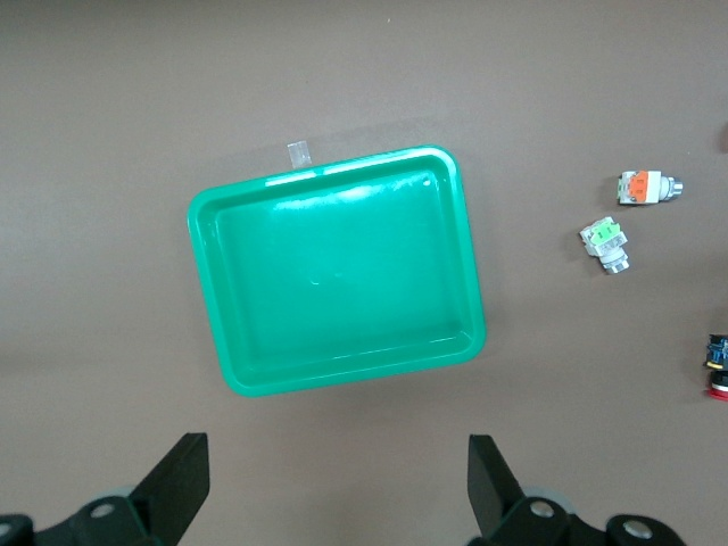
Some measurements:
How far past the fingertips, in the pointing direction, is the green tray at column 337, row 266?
Estimated 40.2 cm.
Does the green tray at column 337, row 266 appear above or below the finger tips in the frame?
In the frame, the green tray at column 337, row 266 is above the finger tips.
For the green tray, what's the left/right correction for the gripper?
Should be 2.9 cm to the left.
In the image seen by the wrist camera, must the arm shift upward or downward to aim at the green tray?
In the picture, up.
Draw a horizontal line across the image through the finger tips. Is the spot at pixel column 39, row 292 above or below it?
The spot at pixel column 39, row 292 appears above the finger tips in the image.
